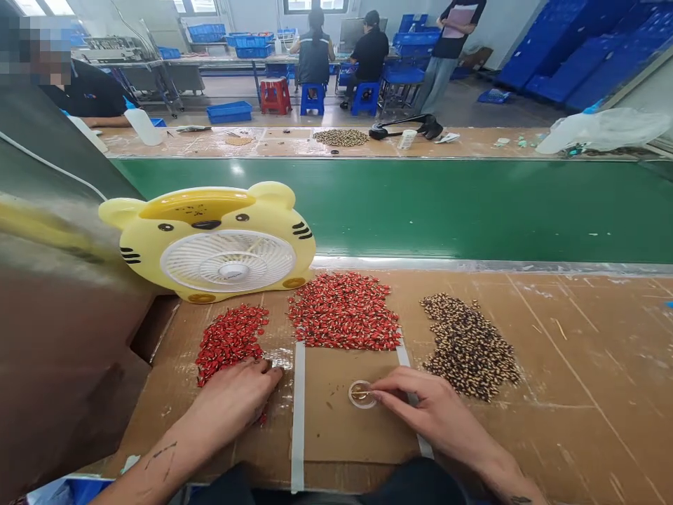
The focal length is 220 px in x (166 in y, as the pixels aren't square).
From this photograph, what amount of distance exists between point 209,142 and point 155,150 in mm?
222

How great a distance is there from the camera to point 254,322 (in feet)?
1.248

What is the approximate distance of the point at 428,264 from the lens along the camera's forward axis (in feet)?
1.722

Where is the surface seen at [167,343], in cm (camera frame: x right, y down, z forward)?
(-29.2, 20.9, 34.3)

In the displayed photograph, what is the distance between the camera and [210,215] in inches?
8.52

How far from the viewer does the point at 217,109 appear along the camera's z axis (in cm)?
251.4

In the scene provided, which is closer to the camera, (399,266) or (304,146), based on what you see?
(399,266)

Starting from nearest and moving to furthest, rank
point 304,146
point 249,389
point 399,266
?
point 249,389, point 399,266, point 304,146

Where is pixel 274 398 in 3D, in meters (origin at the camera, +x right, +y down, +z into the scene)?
(-0.093, 0.288, 0.320)

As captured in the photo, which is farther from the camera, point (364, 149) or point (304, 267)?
point (364, 149)

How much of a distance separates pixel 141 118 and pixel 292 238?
1.021m

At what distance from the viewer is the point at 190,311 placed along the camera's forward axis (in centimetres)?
38.5

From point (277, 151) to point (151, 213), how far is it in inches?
32.27

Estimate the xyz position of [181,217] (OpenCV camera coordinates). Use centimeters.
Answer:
(-16.0, -4.8, 20.6)

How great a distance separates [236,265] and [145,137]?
3.396 feet

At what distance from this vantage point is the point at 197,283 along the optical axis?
0.315 m

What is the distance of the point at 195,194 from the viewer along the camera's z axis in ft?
0.650

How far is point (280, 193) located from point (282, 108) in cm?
355.4

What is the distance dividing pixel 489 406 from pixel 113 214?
59.1 cm

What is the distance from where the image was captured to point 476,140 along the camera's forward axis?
1.014 m

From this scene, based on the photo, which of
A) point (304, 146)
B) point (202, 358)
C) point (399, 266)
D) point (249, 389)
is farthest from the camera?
point (304, 146)

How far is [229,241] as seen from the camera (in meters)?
0.315

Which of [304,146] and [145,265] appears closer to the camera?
[145,265]
